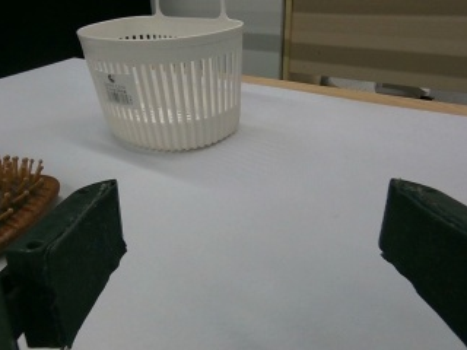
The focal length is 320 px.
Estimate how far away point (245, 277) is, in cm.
17.4
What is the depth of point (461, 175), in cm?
24.4
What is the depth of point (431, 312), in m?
0.15
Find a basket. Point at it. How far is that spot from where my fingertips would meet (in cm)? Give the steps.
Where the fingertips would meet: at (249, 193), depth: about 11.2 cm
Basket: at (164, 80), depth: about 25.4 cm
Forward = object depth - fingertip depth = 25.4 - 11.2 = 14.2 cm
Right of the fingertips: about -5.7 cm
Down from the fingertips: about -8.2 cm
Straight-line distance = sqrt(forward^2 + right^2 + down^2) = sqrt(14.2^2 + (-5.7)^2 + (-8.2)^2) = 17.4 cm
